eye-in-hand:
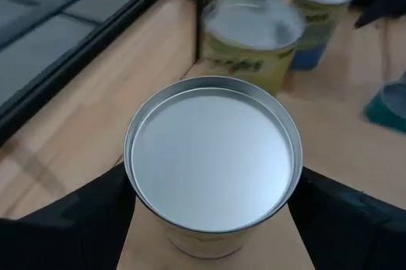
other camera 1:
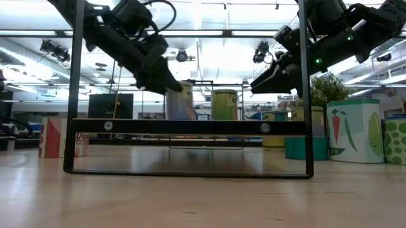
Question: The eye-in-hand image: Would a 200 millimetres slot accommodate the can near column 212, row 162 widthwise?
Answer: Yes.

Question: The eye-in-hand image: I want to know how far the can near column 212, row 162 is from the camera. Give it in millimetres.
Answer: 90 millimetres or so.

